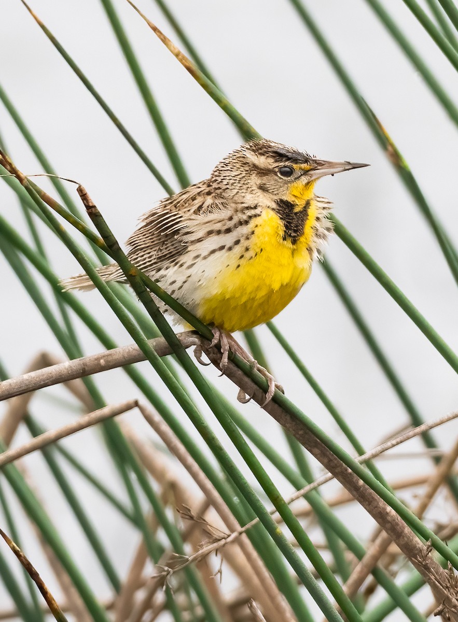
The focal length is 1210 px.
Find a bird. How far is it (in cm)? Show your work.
Pixel: (235, 240)
Opposite edges: (63, 288), (362, 164)
Size in the image = √((362 − 63)² + (288 − 164)²) = 324 px
Actual size ≈ 18.0 cm
Depth = focal length × actual size / size in the image = 1210 × 18.0 / 324 = 67.2 cm
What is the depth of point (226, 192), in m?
0.690
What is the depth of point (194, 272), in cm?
65.3
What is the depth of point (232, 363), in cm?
60.2
